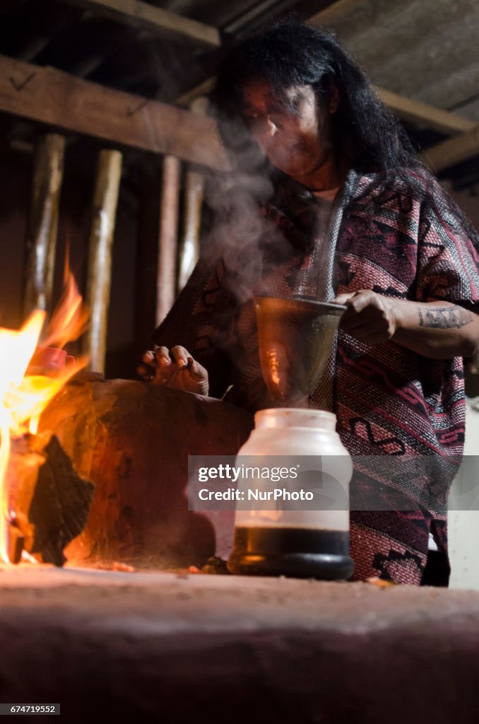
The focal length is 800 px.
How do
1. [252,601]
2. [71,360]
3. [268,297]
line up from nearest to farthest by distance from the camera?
[252,601] < [268,297] < [71,360]

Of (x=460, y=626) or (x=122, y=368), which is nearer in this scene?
(x=460, y=626)

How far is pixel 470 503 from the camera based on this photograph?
4.41m

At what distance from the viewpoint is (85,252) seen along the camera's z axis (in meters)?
4.35

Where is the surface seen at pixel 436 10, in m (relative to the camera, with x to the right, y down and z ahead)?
(0.93, -1.67, 3.78)

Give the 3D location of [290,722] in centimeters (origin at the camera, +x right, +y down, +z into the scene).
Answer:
(5, 37, 82)

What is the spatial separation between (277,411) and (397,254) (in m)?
0.90

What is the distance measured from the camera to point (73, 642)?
0.78 meters

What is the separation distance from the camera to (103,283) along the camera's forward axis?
4301 millimetres

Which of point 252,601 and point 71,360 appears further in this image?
point 71,360

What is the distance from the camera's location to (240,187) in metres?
2.67

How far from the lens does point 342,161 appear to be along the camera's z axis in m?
2.44

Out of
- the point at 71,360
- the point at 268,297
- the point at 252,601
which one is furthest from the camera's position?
the point at 71,360

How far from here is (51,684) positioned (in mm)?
767

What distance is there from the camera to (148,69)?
4391mm

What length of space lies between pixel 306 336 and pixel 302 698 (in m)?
0.72

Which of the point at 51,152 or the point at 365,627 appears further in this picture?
the point at 51,152

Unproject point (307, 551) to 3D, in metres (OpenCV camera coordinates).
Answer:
(0.12, 0.33, 1.36)

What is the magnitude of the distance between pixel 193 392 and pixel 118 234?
3062 mm

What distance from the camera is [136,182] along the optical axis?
188 inches

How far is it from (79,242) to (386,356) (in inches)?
125

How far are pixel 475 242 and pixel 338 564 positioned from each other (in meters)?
1.36

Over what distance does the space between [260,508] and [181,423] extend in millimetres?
533
